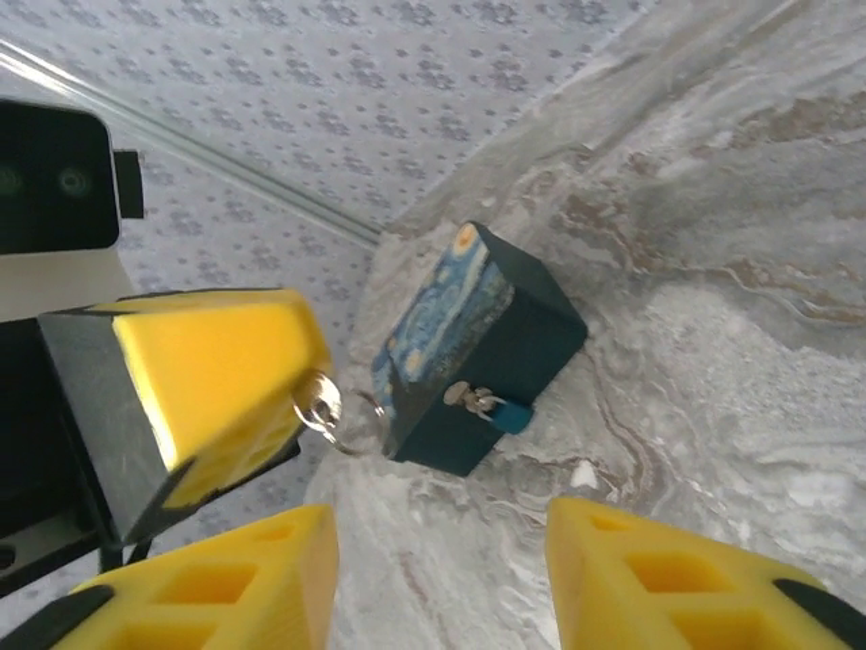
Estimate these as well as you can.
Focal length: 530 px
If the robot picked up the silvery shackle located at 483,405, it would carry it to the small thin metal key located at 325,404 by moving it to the left in the frame.
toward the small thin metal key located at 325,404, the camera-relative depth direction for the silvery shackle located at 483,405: closer
